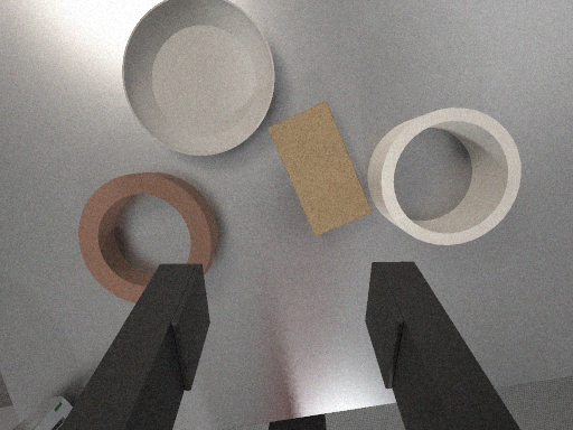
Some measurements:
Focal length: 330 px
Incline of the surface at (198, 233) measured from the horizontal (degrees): 0°
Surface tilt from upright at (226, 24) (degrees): 52°
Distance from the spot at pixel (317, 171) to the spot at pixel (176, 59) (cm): 14.3cm
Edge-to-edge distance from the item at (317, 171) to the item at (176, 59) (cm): 0.6cm
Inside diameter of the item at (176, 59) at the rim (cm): 11.3cm
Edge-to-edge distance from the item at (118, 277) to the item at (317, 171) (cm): 7.3cm
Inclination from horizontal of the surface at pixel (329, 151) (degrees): 0°
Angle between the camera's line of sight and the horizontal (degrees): 80°
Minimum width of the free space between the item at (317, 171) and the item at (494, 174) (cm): 0.6cm
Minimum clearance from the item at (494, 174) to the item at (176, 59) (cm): 9.0cm
